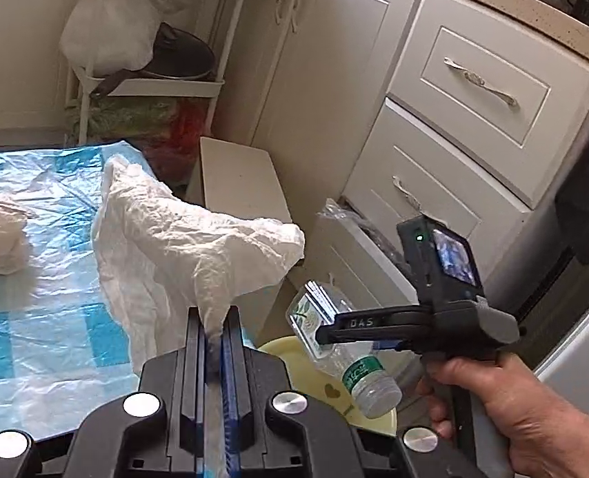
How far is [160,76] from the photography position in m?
0.90

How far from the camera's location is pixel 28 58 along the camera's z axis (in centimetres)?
86.2

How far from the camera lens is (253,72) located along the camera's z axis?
3.314 feet

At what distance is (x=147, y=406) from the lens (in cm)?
6.9

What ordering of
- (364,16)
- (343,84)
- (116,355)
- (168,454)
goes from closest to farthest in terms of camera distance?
(168,454)
(116,355)
(364,16)
(343,84)

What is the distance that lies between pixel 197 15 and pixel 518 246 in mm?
986

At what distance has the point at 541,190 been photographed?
1.717 ft

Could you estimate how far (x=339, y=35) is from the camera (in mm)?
780

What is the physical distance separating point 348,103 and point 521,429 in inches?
26.81

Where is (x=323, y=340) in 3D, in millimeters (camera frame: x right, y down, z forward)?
(28, 89, 368)

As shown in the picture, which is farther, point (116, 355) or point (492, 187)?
point (492, 187)

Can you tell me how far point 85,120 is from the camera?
2.829ft

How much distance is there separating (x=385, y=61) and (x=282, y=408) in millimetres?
739

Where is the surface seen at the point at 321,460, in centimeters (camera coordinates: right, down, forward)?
(0.6, 3.4, 6.0)

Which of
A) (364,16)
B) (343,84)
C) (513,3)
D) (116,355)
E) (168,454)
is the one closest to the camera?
(168,454)

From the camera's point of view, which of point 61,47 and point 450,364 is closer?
point 450,364

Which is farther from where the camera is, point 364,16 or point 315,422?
point 364,16

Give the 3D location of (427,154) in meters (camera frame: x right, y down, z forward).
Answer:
(0.223, -0.134, 0.672)

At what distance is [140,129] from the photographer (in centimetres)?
98.2

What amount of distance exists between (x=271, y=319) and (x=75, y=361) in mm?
694

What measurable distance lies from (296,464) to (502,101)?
0.61m

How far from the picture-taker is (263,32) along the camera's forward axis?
95.4 centimetres

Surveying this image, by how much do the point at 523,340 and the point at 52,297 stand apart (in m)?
1.17
